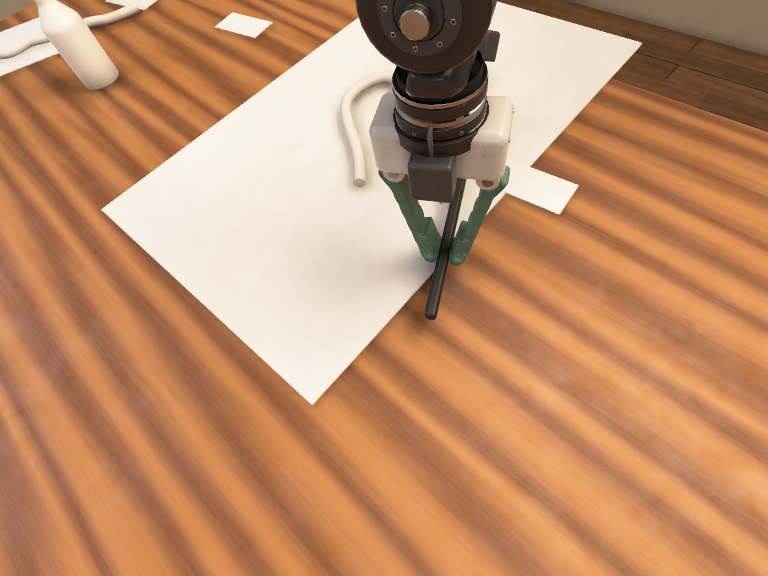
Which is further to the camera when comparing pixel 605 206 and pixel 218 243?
pixel 218 243

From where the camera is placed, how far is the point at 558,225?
492 mm

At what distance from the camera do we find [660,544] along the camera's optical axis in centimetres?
33.4

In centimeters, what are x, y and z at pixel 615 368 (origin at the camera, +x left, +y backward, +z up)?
(-21.0, -40.4, -7.3)

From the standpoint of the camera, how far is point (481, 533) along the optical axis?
13.88 inches

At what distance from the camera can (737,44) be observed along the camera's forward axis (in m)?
1.69

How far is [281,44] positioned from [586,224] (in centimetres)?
58.5

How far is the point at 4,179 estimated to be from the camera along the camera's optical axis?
26.21 inches

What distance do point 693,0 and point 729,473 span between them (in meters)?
2.03

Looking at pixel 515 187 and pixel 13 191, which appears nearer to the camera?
pixel 515 187

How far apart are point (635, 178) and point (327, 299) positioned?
376 millimetres

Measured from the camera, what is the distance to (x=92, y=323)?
0.51 metres

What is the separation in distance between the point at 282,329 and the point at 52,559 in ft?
0.90

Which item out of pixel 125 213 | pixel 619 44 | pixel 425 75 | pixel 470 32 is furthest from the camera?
pixel 619 44

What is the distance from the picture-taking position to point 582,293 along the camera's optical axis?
1.465ft

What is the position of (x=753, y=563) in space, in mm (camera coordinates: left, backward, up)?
(-266, -321, -198)

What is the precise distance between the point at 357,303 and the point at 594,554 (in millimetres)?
295

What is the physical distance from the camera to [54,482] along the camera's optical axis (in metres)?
0.42

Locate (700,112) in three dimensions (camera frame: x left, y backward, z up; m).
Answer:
(-0.389, -0.549, 0.216)

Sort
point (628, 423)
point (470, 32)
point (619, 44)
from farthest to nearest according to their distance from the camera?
1. point (619, 44)
2. point (628, 423)
3. point (470, 32)

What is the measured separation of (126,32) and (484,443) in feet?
3.16

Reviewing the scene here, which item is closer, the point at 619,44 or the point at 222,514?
the point at 222,514

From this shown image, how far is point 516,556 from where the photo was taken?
34.2cm
